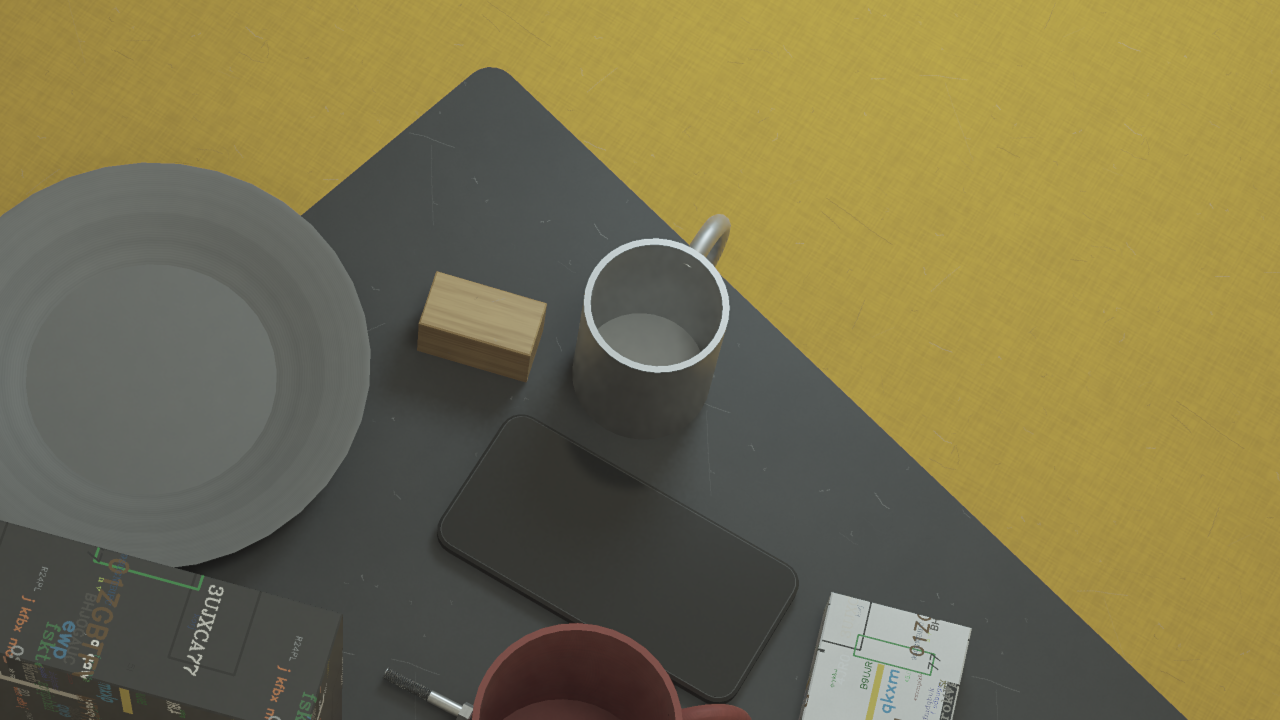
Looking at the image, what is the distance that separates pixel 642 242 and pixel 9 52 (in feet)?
1.12

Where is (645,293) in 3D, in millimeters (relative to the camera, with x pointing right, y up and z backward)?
(3, 32, -1649)

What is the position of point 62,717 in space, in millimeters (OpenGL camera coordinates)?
(-243, -151, -1460)

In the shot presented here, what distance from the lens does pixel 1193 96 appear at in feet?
5.73

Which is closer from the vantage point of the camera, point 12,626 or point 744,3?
point 12,626

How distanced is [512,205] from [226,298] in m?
0.15

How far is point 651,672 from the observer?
1.50 meters

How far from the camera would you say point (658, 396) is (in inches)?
63.02

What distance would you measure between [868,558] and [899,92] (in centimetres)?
24.9

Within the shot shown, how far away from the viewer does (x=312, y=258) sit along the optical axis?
5.412 feet

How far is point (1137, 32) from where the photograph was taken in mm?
1759

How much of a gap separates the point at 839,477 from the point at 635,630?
5.04 inches

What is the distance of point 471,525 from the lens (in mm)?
1618

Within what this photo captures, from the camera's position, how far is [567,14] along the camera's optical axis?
173.5cm

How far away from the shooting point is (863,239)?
1.70 meters

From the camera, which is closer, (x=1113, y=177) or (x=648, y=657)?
(x=648, y=657)
